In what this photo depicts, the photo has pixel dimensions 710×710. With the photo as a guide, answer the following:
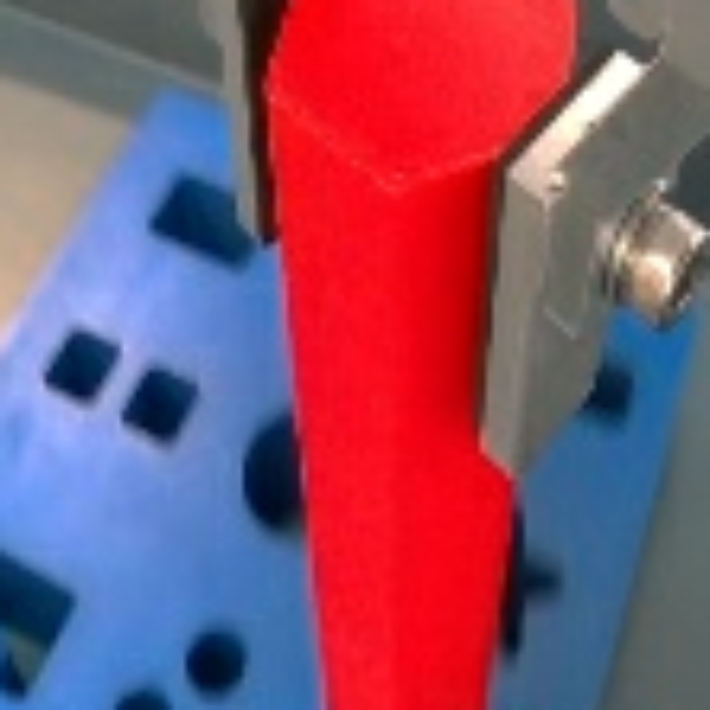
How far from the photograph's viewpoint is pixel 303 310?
0.139m

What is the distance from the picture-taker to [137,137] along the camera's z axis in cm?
41.4

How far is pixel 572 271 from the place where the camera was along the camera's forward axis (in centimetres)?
11.2

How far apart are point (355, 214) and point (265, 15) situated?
1.07 inches

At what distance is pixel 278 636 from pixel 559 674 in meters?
0.086

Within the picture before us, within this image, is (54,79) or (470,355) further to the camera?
(54,79)

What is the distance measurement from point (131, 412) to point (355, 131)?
252 mm

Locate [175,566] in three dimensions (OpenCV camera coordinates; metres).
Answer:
(-0.057, 0.051, 0.316)

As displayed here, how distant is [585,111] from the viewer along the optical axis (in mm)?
109

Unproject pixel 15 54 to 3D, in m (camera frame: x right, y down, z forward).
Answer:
(-0.175, -0.115, 0.527)

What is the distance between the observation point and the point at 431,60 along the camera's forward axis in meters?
0.122

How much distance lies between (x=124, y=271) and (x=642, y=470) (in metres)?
0.195

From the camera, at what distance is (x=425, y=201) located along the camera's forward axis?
0.113m

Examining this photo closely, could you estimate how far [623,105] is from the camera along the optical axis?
107 mm

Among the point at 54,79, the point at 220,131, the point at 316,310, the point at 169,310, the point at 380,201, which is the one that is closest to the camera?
the point at 380,201

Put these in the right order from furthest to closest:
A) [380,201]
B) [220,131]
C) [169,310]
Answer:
[220,131], [169,310], [380,201]

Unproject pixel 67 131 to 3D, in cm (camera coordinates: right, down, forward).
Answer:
(-14.0, -8.1, 49.7)

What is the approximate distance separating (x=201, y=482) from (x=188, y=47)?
235 millimetres

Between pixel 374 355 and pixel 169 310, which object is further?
pixel 169 310

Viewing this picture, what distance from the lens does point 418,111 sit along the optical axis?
117 millimetres

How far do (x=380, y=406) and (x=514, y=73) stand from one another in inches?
1.43

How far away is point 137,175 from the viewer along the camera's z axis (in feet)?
1.323

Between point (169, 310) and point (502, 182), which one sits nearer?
point (502, 182)
